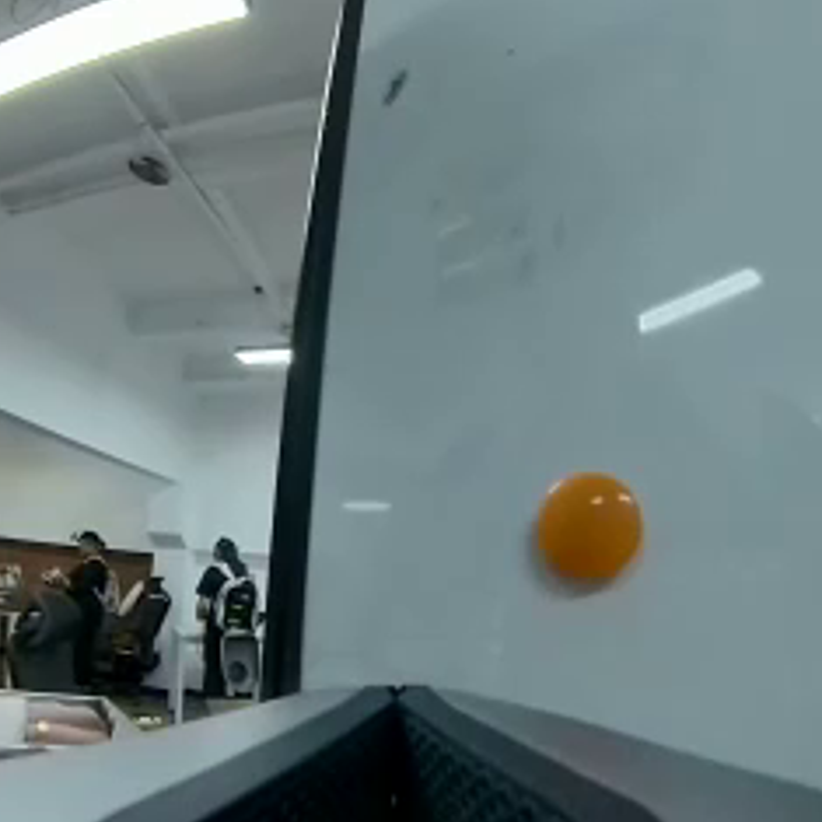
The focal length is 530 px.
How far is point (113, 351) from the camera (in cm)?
403.1
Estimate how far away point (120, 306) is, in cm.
403.1
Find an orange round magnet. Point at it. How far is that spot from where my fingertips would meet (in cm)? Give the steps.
Where the fingertips would meet: at (362, 682), depth ≈ 10.7 cm
Orange round magnet: at (592, 529), depth ≈ 15.1 cm
Ahead = object depth − fingertip depth = 15.1 − 10.7 = 4.4 cm
Right of the fingertips ≈ 6.6 cm
Down from the fingertips ≈ -2.4 cm
Total distance = √(ahead² + right² + down²) = √(4.4² + 6.6² + (-2.4)²) = 8.3 cm
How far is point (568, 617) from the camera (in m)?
0.151
